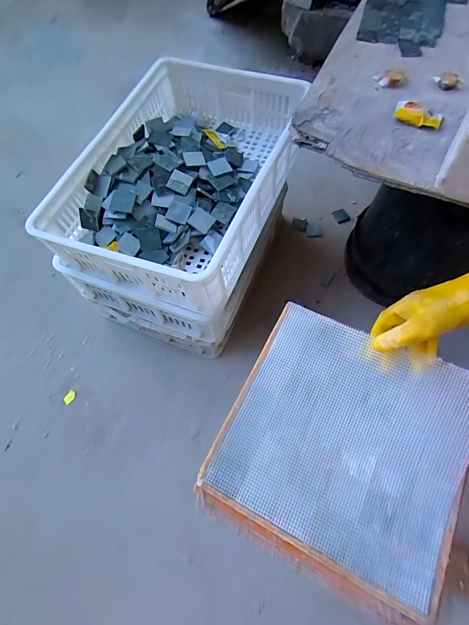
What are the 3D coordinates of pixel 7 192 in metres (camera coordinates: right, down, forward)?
(-0.816, -0.431, 1.176)

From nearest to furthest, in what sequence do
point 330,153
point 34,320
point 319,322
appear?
point 319,322 < point 330,153 < point 34,320

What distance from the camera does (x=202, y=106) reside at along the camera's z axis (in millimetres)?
916

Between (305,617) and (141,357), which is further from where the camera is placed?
(141,357)

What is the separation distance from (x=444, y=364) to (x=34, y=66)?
6.057ft

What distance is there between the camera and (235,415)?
50.9 cm

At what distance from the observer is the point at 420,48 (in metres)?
0.86

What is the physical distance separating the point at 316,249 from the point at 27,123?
1.21 meters

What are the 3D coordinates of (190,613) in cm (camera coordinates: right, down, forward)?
(-9.4, 64.5, 70.2)

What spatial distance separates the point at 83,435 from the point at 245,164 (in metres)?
0.83

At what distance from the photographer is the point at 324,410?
505 mm

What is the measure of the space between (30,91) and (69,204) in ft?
3.35

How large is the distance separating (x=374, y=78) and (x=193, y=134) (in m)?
0.45

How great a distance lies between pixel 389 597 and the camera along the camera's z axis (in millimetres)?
411

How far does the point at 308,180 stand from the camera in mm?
1133

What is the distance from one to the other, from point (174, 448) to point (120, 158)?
0.73 metres

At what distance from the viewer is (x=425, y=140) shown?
2.083ft

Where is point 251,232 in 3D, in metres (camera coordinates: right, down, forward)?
(0.038, -0.184, 0.753)

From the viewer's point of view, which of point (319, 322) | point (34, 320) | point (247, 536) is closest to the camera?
point (247, 536)

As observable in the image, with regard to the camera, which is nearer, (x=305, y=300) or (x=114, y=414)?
(x=114, y=414)

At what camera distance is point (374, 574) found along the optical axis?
418mm

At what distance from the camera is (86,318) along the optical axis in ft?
3.21

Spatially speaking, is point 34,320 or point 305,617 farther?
point 34,320
